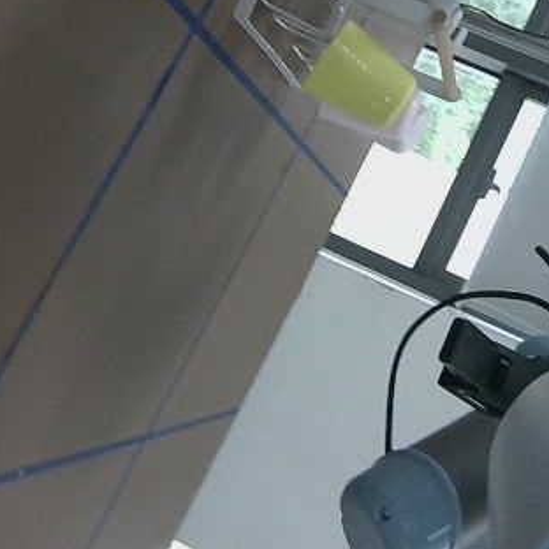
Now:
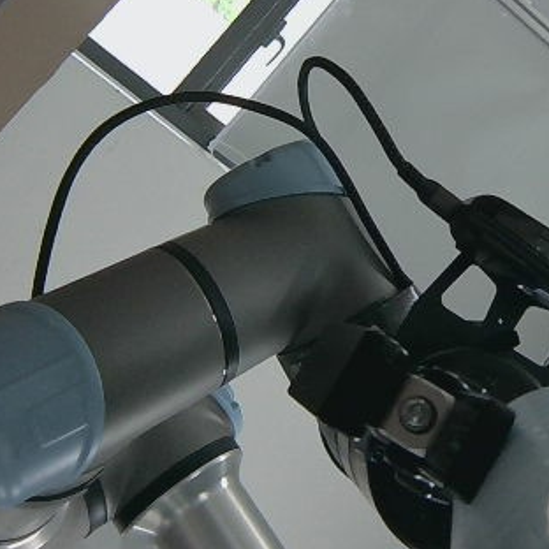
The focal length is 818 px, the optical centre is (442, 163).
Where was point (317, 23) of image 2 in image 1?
[526, 163]
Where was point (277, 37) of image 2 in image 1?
[491, 187]
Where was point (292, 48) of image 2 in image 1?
[509, 191]
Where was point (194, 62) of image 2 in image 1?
[430, 228]
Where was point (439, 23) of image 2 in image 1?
out of view
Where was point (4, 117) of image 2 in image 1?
[273, 337]
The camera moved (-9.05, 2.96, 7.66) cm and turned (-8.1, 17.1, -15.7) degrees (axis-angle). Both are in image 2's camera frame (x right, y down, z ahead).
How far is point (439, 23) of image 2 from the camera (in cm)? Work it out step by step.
Match in image 1: out of view, so can't triangulate
Depth by eye ≈ 271.9 cm
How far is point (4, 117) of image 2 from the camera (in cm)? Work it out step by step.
Match in image 1: (273, 337)
Lens distortion: small
Without the rotation = (273, 337) rotated by (8.1, -17.1, 15.7) degrees = (-30, 140)
Shift in x = -30 - 4 = -34 px
Pixels from centre = -30 - 442 = -472 px
Depth = (focal length · move right - pixels from centre · move ahead) / shift = (818 · (-9.05) - (-472) · 7.66) / (-34) = (-7402.9 - (-3615.52)) / (-34) = -3787.38 / (-34) = 111.4 cm
